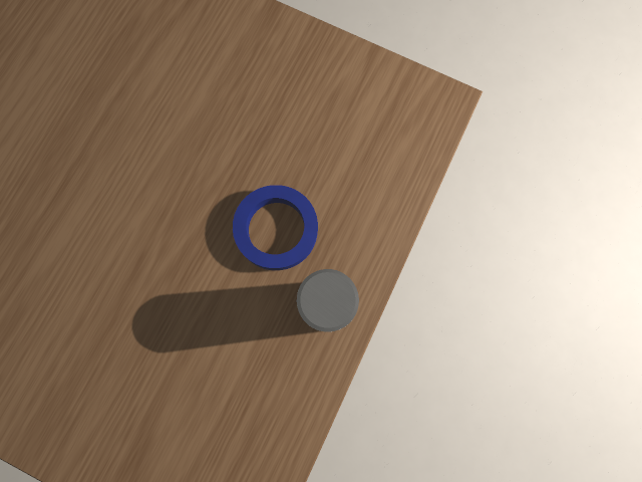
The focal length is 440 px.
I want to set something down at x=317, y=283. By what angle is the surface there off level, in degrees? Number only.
0
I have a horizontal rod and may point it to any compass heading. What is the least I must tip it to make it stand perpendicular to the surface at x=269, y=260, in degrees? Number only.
90
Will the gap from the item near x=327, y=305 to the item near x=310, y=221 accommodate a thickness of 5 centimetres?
no
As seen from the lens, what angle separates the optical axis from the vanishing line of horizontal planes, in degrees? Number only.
79
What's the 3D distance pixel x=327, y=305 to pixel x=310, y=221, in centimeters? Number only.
15
